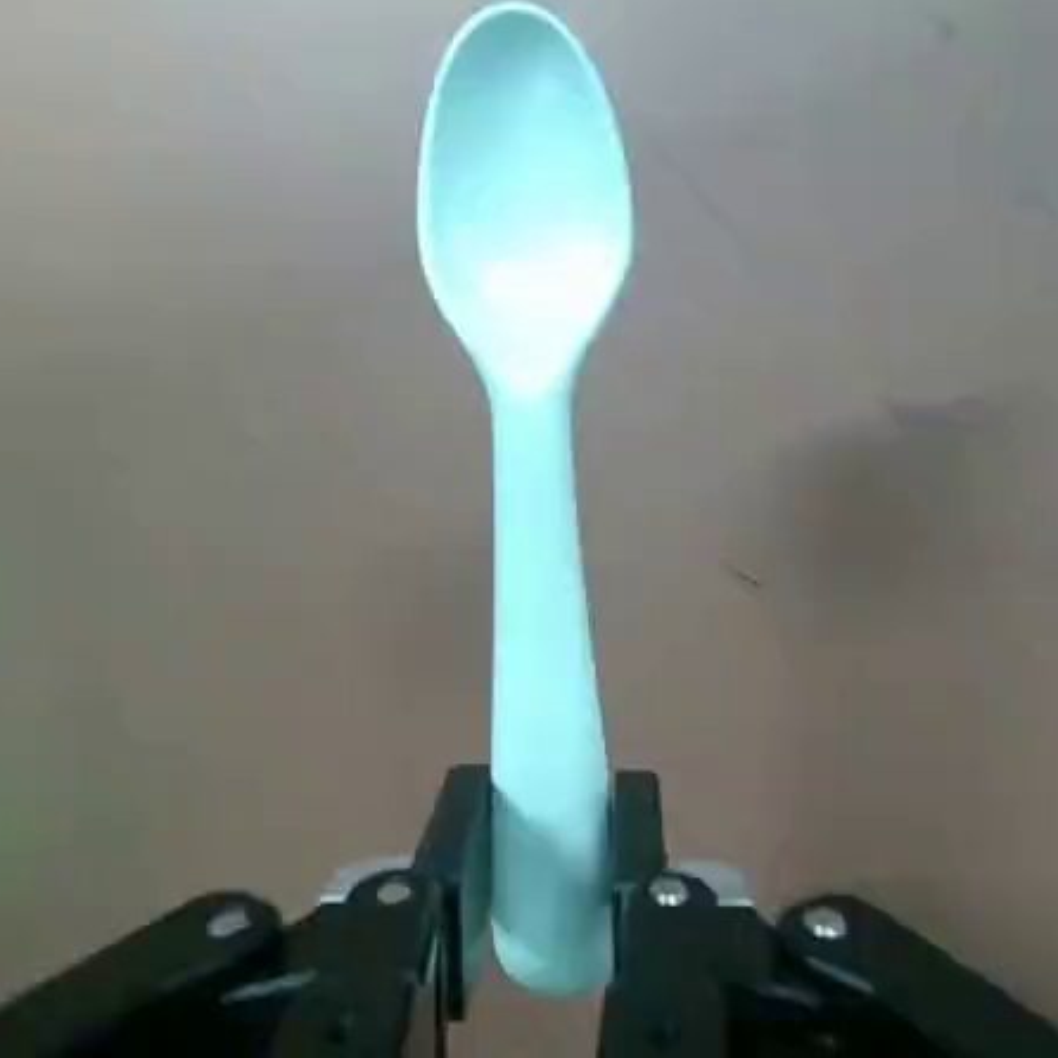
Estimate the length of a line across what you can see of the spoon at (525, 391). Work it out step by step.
Real span ≈ 14.8 cm
Endpoints: (525, 3), (525, 985)
Apparent span = 985 − 3 = 982 px
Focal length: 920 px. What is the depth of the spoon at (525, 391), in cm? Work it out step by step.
Depth = focal length × real span ÷ apparent span = 920 × 14.8 ÷ 982 = 13.9 cm
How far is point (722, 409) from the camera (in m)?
0.224
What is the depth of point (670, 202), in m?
0.223
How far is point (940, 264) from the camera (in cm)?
20.3
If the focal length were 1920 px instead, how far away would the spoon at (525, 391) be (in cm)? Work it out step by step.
Depth = focal length × real span ÷ apparent span = 1920 × 14.8 ÷ 982 = 28.9 cm
